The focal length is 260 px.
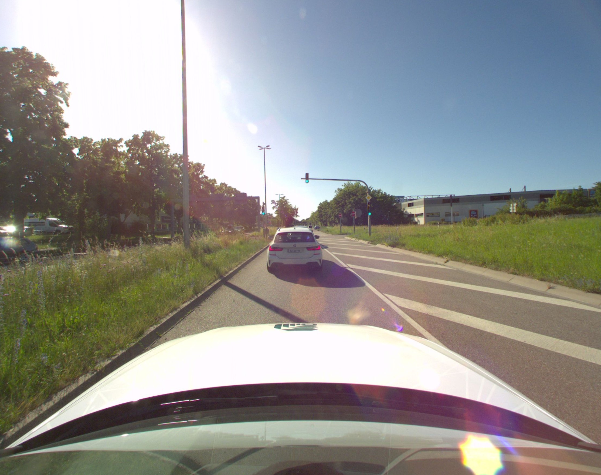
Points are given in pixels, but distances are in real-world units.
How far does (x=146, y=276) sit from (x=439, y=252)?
35.4 feet

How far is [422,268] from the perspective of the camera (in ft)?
30.0

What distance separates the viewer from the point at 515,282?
690cm

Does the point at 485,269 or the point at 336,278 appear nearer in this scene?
the point at 336,278

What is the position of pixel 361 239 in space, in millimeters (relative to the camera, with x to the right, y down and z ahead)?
(5403, 168, 23703)

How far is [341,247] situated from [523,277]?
11.2 metres

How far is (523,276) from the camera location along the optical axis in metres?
6.92

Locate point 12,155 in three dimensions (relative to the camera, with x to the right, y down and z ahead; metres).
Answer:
(-22.84, -6.37, 19.66)

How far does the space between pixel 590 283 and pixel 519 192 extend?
7869cm

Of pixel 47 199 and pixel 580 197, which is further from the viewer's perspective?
pixel 580 197

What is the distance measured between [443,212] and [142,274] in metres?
81.9

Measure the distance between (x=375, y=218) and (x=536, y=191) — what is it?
124 feet

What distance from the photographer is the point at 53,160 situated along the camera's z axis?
20.6 m

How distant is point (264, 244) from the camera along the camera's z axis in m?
18.5

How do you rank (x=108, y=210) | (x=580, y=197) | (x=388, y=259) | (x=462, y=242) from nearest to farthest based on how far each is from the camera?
(x=388, y=259) → (x=462, y=242) → (x=108, y=210) → (x=580, y=197)

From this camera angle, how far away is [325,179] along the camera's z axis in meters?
23.1

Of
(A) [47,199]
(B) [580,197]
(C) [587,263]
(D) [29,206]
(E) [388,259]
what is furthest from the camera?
(B) [580,197]

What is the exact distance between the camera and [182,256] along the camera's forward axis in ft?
29.3

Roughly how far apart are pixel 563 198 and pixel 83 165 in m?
77.5

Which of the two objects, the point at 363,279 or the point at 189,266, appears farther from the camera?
the point at 189,266

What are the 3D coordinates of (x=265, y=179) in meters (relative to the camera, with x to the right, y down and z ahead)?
(-5.88, -9.40, 42.39)

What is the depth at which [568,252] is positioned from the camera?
9.07 m

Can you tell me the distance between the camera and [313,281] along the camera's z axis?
7.31 m
